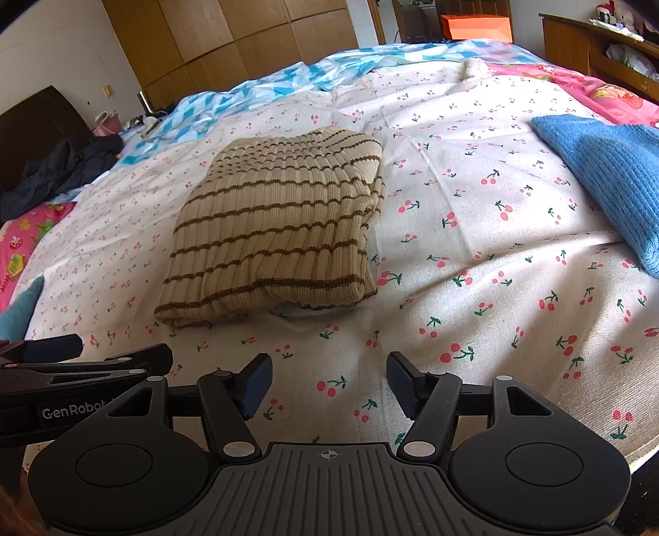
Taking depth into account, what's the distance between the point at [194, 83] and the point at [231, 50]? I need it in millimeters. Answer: 386 millimeters
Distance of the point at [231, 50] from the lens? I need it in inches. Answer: 65.5 inches
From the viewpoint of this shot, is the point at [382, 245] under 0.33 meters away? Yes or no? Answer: yes
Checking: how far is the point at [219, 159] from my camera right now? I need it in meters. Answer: 0.336 meters
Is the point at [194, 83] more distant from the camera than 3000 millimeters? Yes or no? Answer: no
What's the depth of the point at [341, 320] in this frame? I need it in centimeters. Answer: 20.2 centimeters
